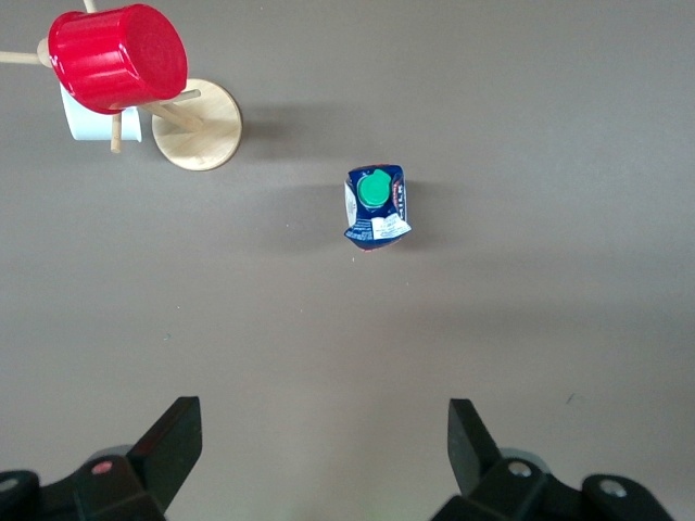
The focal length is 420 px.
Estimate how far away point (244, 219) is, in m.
0.612
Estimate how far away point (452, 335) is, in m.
0.631
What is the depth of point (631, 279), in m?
0.614
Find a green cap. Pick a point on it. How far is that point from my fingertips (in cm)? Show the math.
Where the fingertips would meet: at (324, 424), depth ≈ 16.4 cm
Green cap: at (375, 185), depth ≈ 40.9 cm
Ahead = object depth - fingertip depth = 40.9 - 16.4 = 24.5 cm
Right of the fingertips ≈ 3.4 cm
Down from the fingertips ≈ -14.0 cm
Straight-line distance = √(ahead² + right² + down²) = √(24.5² + 3.4² + (-14.0)²) = 28.4 cm
